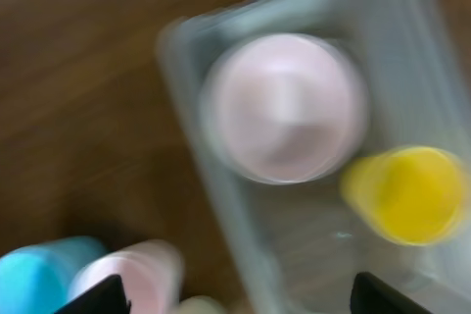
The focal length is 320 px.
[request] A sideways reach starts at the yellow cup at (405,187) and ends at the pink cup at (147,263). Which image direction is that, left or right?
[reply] left
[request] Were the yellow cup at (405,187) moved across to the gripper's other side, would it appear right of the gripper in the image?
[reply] no
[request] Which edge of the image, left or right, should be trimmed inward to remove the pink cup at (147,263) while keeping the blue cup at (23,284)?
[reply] right
